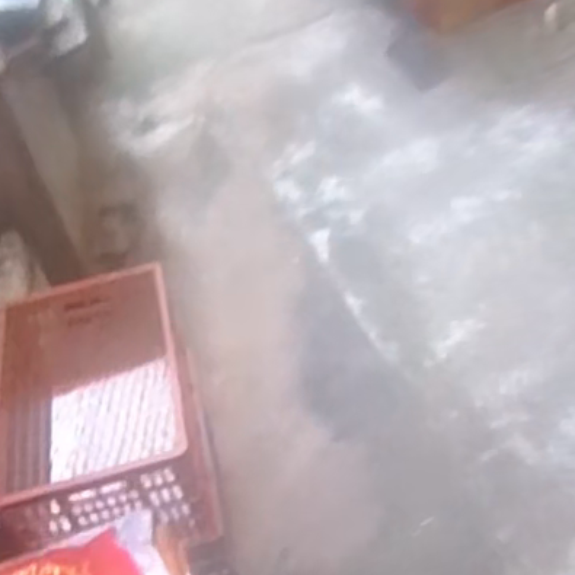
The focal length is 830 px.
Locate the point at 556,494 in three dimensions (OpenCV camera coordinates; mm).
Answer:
(545, 418, 1648)

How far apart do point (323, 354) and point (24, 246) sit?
73.5cm

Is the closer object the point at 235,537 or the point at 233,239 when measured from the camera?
the point at 235,537

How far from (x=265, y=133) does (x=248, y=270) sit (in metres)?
0.72

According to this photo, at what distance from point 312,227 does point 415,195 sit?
0.33 meters

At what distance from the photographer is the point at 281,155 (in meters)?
2.72

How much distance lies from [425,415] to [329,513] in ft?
1.07

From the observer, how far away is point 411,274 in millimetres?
2206

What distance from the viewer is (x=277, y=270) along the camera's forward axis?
7.460 ft

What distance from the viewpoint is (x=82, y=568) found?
123.8 cm

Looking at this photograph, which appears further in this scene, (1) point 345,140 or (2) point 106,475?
(1) point 345,140

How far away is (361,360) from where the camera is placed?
1996 mm

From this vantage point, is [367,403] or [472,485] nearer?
[472,485]

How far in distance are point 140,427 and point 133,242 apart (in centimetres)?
101.9

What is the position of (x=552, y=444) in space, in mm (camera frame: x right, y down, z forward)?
(562, 333, 1732)

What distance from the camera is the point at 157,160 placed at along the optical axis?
110.82 inches

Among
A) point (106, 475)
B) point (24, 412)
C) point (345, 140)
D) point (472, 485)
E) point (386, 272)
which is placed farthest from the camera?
point (345, 140)

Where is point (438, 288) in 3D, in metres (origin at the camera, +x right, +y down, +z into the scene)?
(0.394, 0.004, 2.151)

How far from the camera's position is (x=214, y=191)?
2.61m

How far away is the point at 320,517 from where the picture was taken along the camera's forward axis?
1.66m

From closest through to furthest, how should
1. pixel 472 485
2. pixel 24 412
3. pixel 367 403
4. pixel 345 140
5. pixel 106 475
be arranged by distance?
1. pixel 106 475
2. pixel 24 412
3. pixel 472 485
4. pixel 367 403
5. pixel 345 140

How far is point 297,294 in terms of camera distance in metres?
2.19

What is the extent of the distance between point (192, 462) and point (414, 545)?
49.2 centimetres
